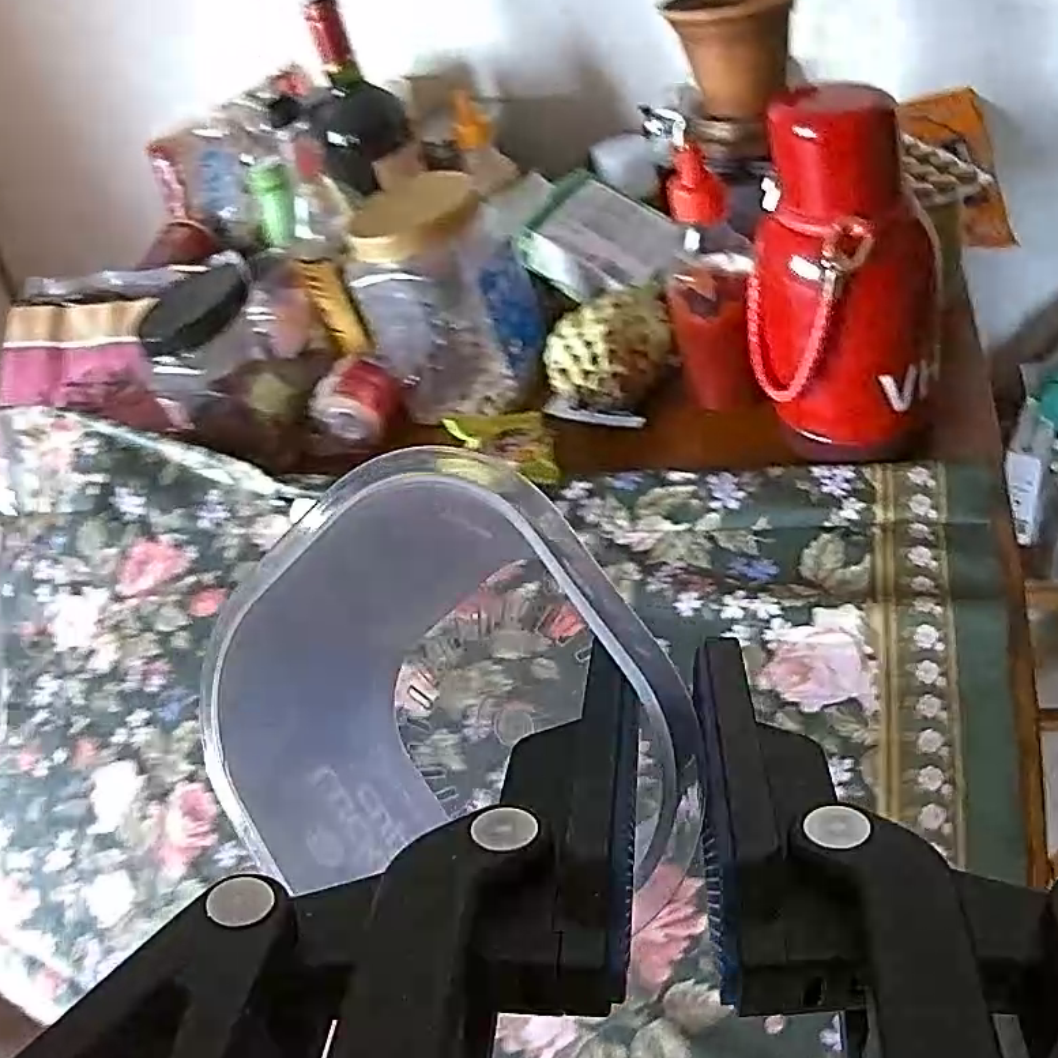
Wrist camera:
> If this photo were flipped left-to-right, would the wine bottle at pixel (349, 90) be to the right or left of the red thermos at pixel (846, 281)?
right
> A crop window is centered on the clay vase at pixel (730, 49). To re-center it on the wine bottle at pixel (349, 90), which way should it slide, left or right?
left
